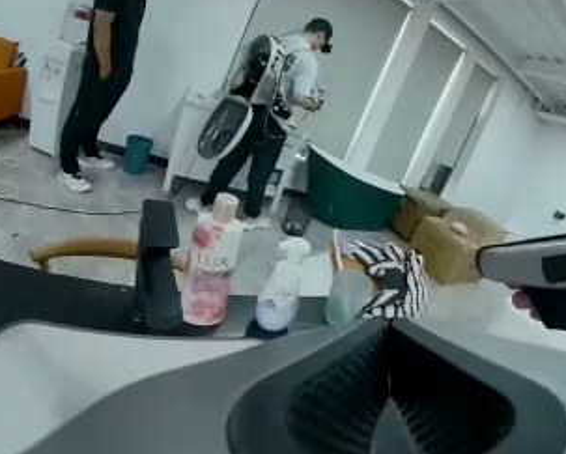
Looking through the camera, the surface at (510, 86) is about 2.81 meters away.
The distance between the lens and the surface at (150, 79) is 2.30 meters.
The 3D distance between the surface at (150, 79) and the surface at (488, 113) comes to 4.09 meters.
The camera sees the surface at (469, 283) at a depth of 2.38 meters.
